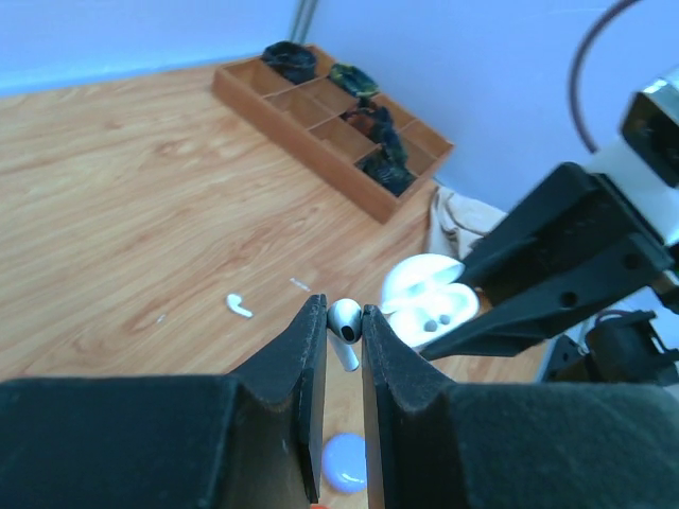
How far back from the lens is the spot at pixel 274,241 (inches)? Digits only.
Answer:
20.3
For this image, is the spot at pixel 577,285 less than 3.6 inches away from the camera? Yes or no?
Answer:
no
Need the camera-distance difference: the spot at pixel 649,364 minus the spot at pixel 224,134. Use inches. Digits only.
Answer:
-7.5
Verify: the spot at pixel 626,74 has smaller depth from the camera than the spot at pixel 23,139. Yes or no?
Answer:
no
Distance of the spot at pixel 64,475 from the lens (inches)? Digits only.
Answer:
1.1
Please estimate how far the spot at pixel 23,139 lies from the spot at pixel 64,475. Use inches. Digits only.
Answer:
22.7
